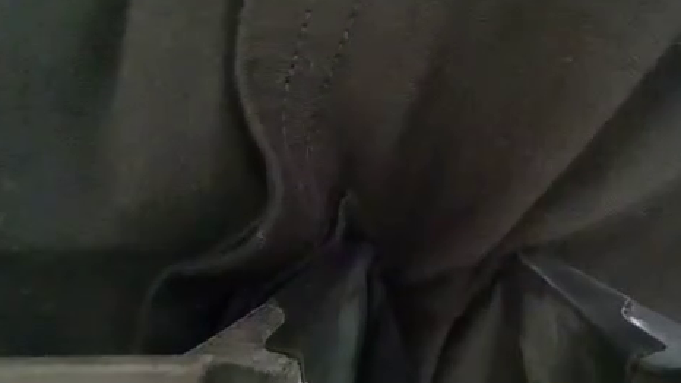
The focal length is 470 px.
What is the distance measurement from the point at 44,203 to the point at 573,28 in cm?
10.8

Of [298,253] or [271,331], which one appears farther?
[298,253]

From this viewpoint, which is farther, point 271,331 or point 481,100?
point 481,100

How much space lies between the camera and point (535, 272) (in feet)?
0.27

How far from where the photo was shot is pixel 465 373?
114mm

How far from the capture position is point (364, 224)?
0.11m

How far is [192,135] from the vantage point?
0.311ft

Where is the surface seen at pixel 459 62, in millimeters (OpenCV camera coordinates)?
(24, -26, 92)

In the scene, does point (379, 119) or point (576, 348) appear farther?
point (379, 119)

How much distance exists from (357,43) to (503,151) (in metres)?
0.04

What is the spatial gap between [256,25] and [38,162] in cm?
4.9

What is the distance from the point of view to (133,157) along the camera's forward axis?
3.73 inches

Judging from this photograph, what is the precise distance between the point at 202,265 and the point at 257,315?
1.34 inches

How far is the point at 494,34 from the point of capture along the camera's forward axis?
91 mm

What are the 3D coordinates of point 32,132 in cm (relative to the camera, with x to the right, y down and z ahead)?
(-5.7, -1.1, 9.4)

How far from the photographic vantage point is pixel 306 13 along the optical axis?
8.7 cm

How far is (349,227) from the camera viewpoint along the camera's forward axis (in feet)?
0.35

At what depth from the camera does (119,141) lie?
0.10 metres

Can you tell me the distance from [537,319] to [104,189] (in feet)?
0.28

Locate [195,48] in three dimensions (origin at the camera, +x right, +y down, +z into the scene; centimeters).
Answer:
(-2.7, -2.7, 9.2)

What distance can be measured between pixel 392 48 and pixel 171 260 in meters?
0.06
